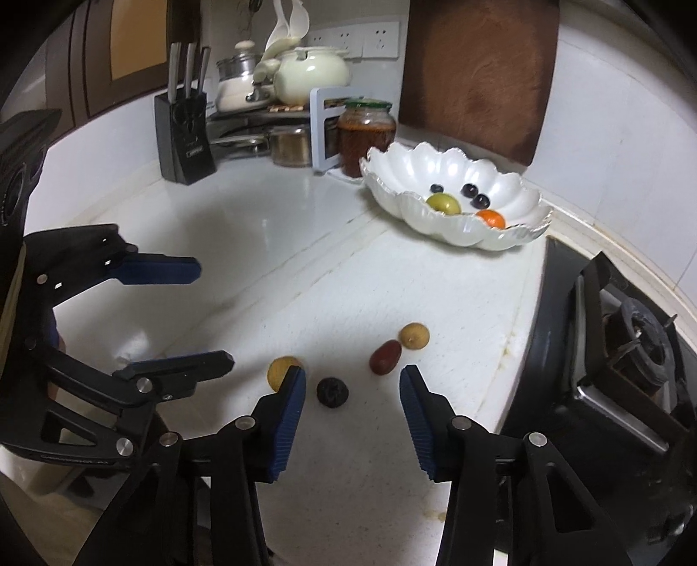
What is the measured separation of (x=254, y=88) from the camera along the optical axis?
16.61 inches

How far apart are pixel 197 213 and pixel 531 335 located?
0.494m

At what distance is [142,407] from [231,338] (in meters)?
0.143

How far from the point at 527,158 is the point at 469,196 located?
13.0 centimetres

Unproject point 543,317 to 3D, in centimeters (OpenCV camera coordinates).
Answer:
(20.6, 1.9, 23.5)

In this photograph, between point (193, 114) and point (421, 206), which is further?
point (193, 114)

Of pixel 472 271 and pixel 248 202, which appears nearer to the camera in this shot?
pixel 472 271

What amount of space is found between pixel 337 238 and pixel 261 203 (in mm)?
162

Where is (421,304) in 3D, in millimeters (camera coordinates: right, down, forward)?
(66, 5, 249)

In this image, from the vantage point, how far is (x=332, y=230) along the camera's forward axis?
0.333m

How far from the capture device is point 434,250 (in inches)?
12.15

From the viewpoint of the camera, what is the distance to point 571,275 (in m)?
0.288

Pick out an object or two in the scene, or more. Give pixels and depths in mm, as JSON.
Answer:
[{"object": "small tan fruit", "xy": [415, 335], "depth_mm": 201}, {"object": "bench", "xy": [349, 296], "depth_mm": 253}, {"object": "scalloped white bowl", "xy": [514, 237], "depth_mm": 250}, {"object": "dark blueberry", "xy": [332, 392], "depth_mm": 173}, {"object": "red date", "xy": [386, 357], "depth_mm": 193}]

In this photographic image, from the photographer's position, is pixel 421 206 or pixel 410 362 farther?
pixel 421 206

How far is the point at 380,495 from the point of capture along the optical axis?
5.36 inches

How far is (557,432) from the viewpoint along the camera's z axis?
0.491ft

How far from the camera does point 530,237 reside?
0.869 ft

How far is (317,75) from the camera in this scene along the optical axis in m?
0.366
